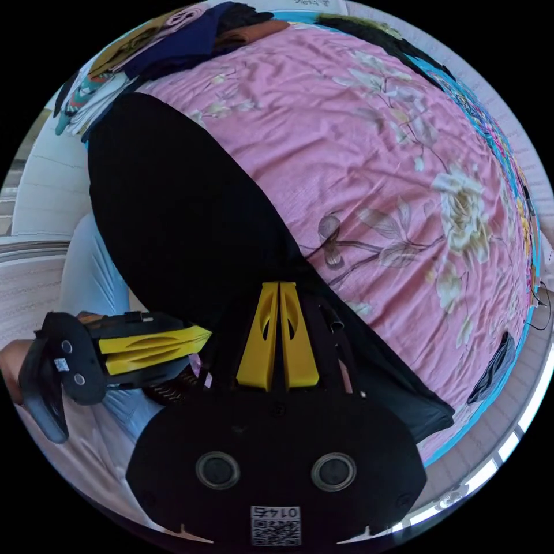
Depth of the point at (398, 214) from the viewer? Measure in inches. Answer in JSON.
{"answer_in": 6.2}

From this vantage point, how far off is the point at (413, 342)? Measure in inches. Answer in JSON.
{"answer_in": 6.6}

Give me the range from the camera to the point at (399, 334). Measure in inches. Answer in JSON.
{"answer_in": 6.7}

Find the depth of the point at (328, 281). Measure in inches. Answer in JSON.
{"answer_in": 6.8}

